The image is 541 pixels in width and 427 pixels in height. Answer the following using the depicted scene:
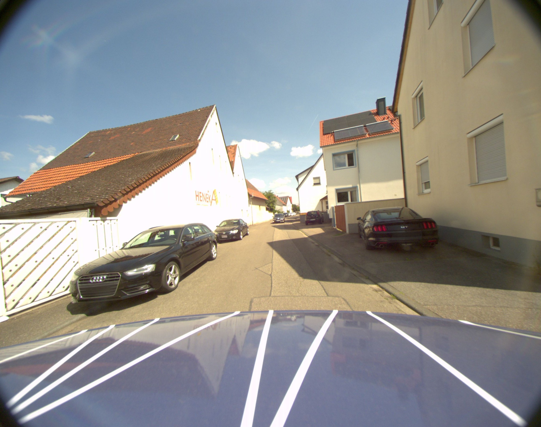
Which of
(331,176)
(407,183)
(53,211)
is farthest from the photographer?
(331,176)

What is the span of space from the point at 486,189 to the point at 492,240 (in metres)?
1.22

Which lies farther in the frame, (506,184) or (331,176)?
(331,176)

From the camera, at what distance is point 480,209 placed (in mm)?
4777

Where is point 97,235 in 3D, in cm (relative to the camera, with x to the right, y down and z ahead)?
(-467, 53, 510)

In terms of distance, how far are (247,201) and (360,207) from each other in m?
19.9

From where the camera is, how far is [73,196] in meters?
6.32

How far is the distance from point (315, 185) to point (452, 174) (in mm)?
22268

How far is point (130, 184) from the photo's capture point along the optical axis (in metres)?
6.40

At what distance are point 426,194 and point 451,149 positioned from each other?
8.79ft

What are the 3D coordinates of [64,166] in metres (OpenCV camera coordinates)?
(-15.06, -3.54, 13.82)

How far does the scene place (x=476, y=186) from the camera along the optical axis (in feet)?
16.3

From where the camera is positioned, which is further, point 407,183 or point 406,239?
point 407,183

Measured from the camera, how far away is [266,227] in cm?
2289

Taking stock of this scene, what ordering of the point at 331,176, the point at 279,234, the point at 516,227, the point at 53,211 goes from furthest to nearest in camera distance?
the point at 331,176 > the point at 279,234 > the point at 53,211 > the point at 516,227

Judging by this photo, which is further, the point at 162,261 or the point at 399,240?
the point at 399,240

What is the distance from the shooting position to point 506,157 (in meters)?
3.95

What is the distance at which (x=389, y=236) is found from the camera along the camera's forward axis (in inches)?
212

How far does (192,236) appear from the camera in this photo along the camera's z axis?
19.1 feet

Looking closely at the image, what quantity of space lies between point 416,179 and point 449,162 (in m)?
2.71

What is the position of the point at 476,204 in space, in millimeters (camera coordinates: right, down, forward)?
(5292, -300, 4900)

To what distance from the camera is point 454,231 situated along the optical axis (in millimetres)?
5933

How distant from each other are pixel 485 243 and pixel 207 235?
318 inches
